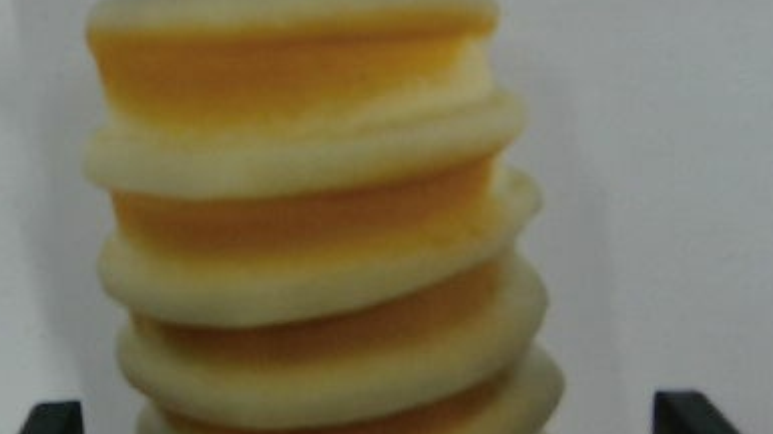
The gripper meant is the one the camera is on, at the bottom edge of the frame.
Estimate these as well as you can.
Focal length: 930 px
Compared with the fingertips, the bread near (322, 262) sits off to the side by 0.008 m left.
